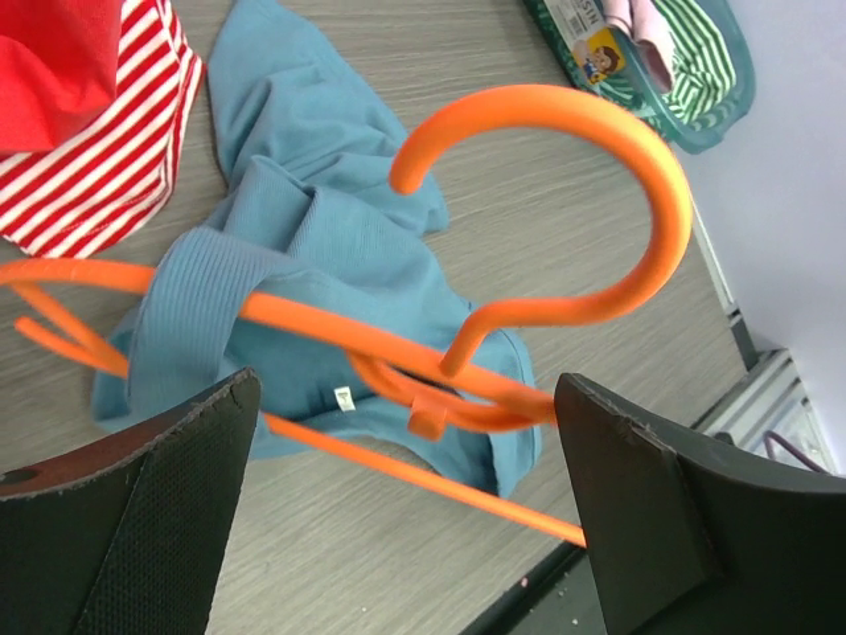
[request] Suppose the red garment at (x=77, y=197) gets flicked horizontally so it crosses the whole picture before leaving. Does it go right or left?
[A] right
[B] left
[reply] A
[request] Would shoving the red garment at (x=77, y=197) rightward bring it closer to the middle of the picture?
[A] no
[B] yes
[reply] B
